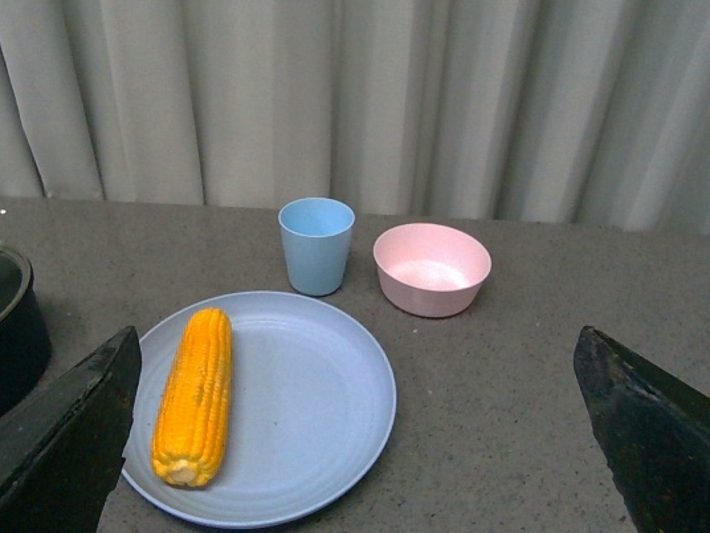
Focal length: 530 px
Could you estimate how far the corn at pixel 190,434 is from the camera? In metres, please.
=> 0.357m
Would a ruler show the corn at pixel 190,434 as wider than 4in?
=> no
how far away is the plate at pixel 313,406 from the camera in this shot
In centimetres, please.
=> 43.0cm
